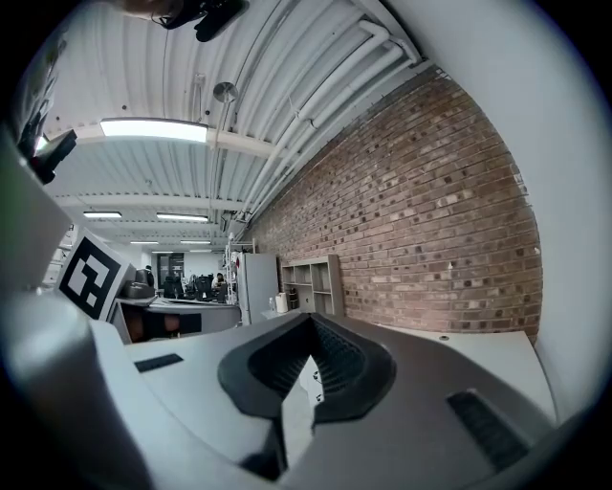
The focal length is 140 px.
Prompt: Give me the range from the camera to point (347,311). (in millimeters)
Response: Roughly 1175 mm from the viewpoint.

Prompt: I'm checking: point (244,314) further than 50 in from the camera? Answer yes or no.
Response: Yes

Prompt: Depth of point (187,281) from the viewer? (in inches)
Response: Roughly 152.3 in.

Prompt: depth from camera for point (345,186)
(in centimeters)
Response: Maybe 120.6 cm.

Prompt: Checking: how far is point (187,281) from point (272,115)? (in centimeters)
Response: Looks like 513.2 cm.

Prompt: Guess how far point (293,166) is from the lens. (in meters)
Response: The depth is 1.657 m.

